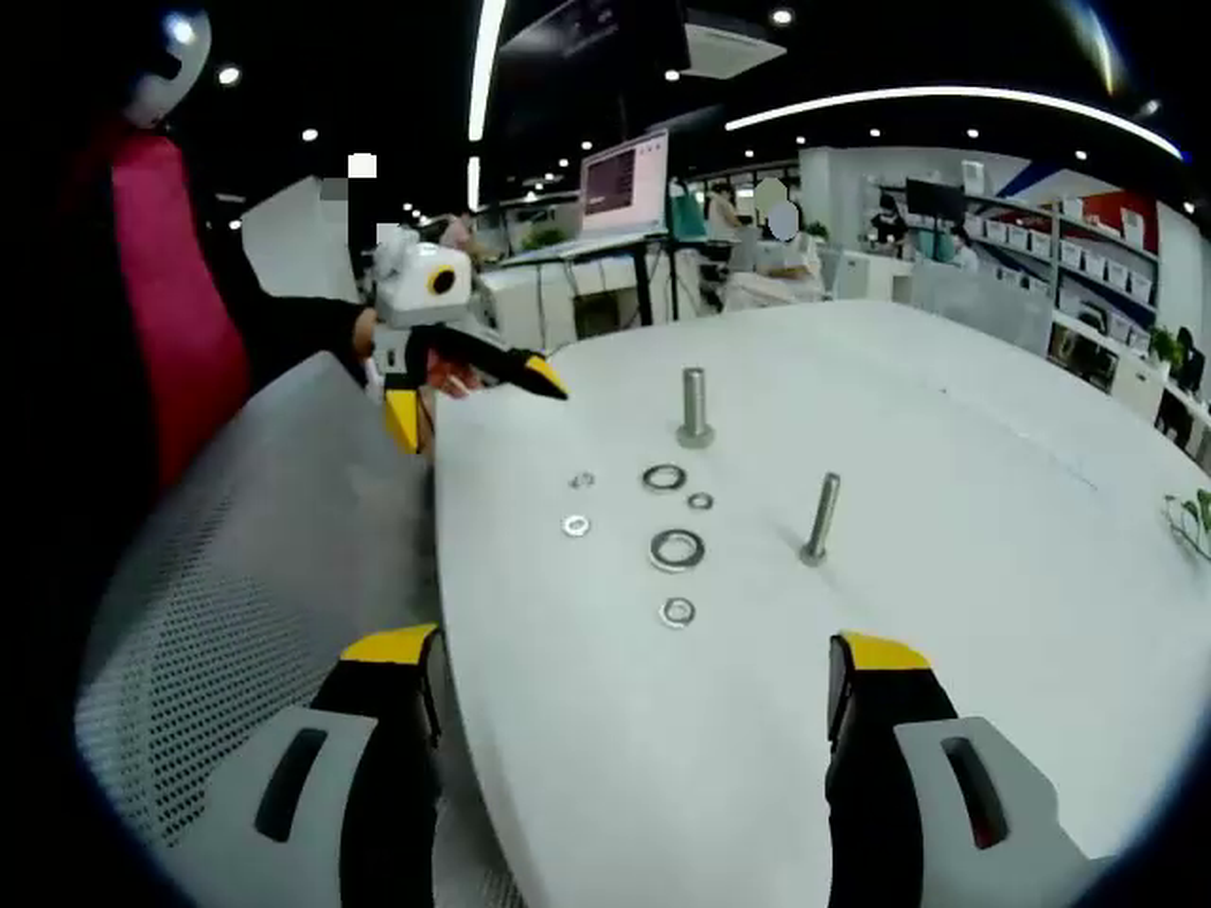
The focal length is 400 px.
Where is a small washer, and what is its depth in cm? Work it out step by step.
Pixel: (674, 566)
Opposite edges: (649, 550), (702, 550)
Size in the image = 702 − 649 = 53 px
Actual size ≈ 3.4 cm
Distance = focal length × actual size ÷ size in the image = 400 × 3.4 ÷ 53 = 25.7 cm
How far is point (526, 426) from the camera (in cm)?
42.1
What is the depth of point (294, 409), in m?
0.210
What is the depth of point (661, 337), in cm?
65.1
